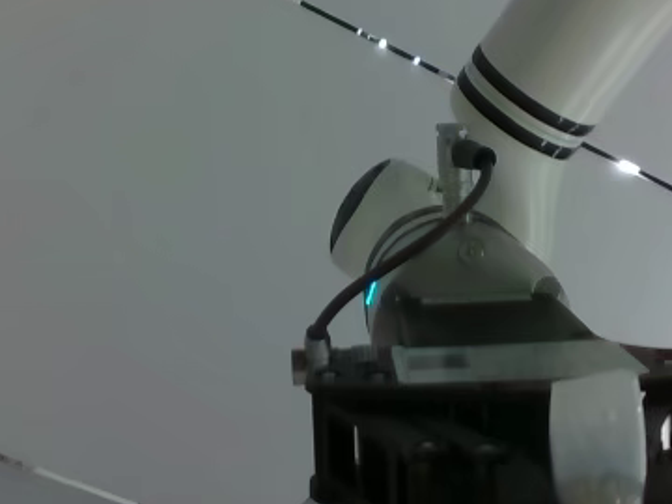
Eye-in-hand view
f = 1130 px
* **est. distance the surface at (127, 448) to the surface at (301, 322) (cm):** 16.7
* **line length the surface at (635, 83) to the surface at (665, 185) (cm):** 8.7
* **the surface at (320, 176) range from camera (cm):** 83.5
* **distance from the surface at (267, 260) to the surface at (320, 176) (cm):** 7.6
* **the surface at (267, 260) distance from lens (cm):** 85.1
